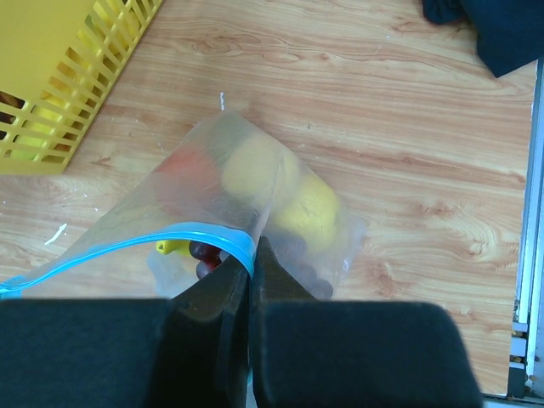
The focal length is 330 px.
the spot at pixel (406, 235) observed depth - 39.1 centimetres
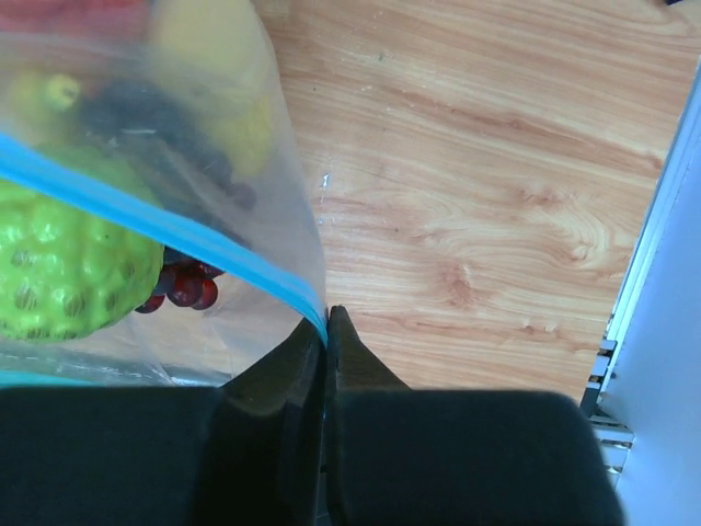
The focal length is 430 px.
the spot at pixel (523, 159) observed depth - 36.0 centimetres
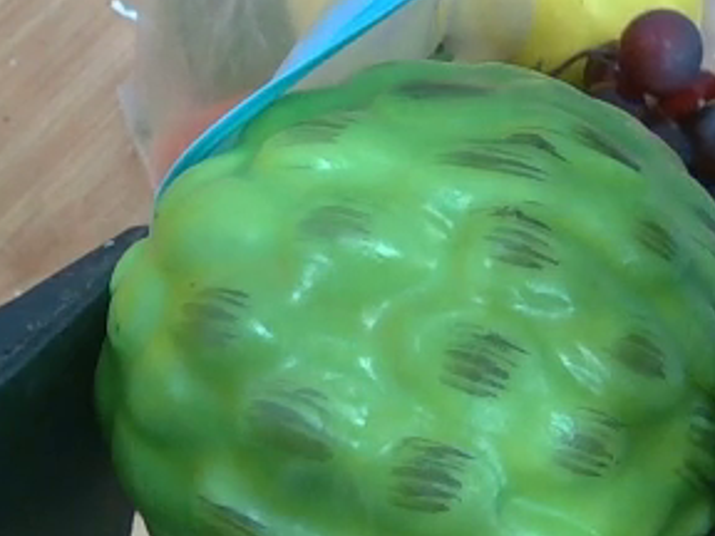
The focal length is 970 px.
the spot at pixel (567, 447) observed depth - 8.5 centimetres
